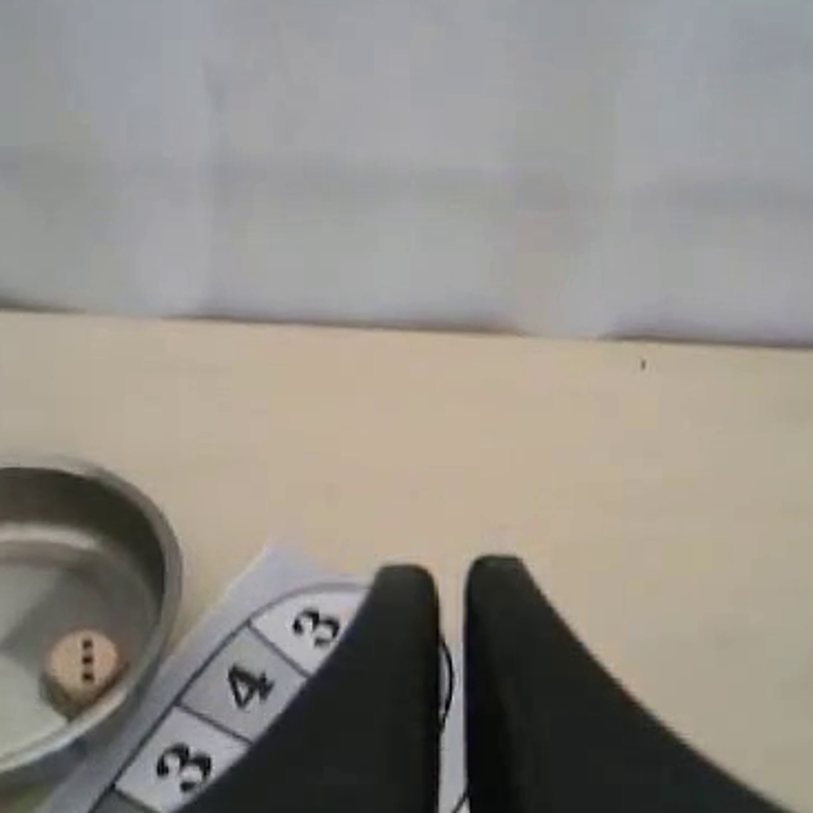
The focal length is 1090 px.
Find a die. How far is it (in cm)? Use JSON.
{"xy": [83, 663], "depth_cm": 47.4}
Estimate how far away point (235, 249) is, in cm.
66.3
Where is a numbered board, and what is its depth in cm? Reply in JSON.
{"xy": [280, 619], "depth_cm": 52.8}
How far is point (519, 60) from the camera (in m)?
0.563
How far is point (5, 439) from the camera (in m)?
0.611
